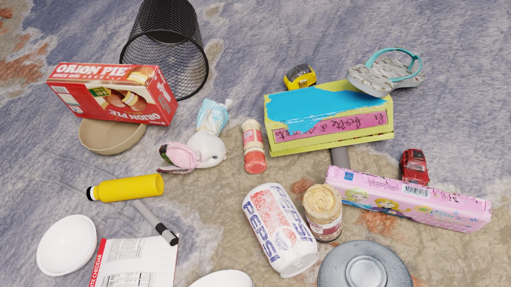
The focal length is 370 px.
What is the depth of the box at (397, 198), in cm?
55.4
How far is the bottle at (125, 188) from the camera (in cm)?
70.7
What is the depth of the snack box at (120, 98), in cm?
73.9
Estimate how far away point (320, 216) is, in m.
0.54
